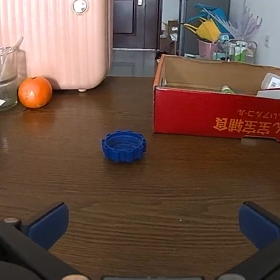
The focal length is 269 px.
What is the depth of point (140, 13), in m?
4.260
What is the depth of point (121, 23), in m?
4.345
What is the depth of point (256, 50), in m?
1.922
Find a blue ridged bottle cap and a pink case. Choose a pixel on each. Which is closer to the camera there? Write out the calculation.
Blue ridged bottle cap: at (124, 146), depth ≈ 32.7 cm
Pink case: at (41, 32), depth ≈ 44.2 cm
Depths: 32.7 < 44.2
Answer: blue ridged bottle cap
